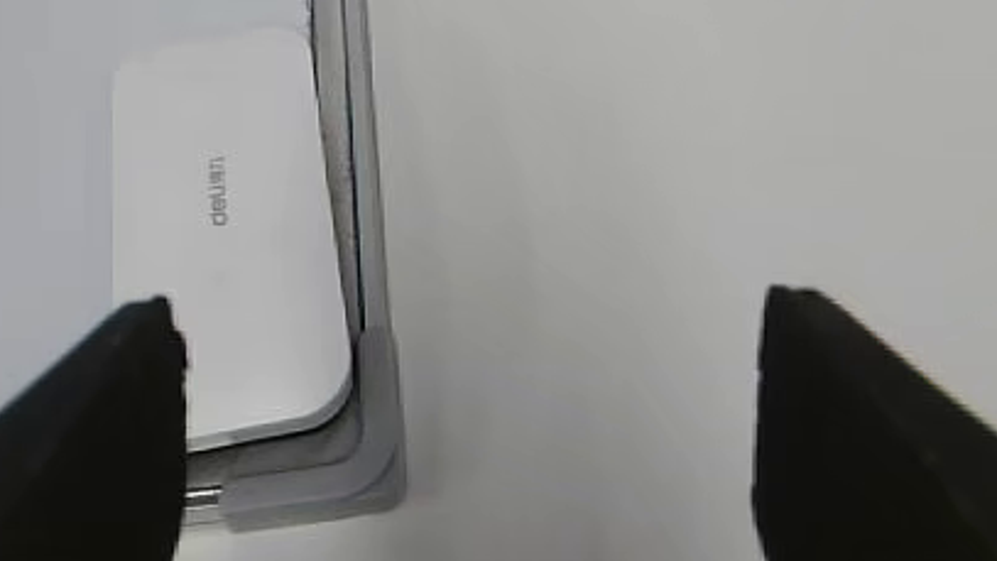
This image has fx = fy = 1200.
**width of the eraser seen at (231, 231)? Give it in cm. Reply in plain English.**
6.2 cm or so.

